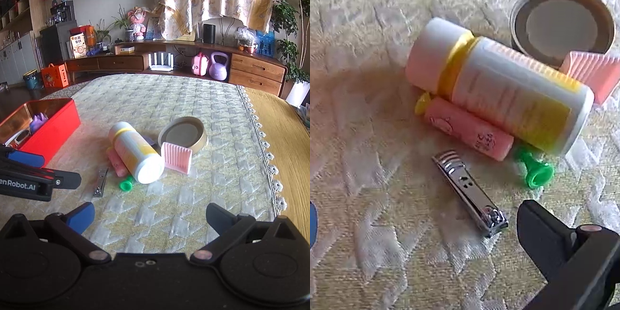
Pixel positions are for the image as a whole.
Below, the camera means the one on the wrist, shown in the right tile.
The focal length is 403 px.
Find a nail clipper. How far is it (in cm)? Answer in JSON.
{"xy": [470, 194], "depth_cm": 20.7}
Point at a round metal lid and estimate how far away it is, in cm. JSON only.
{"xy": [561, 22], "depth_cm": 27.0}
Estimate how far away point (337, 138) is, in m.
0.227
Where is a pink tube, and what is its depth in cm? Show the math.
Location: (468, 132)
Edges: (416, 102), (509, 151)
Size in pixels = √((509 - 416)² + (151 - 102)²) = 105 px
Physical size ≈ 6.1 cm
Distance from the camera = focal length · physical size / size in pixels = 403 · 6.1 / 105 = 23.4 cm
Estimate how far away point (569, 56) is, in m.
0.234
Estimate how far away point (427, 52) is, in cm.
22.6
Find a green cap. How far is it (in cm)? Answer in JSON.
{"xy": [535, 170], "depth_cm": 21.2}
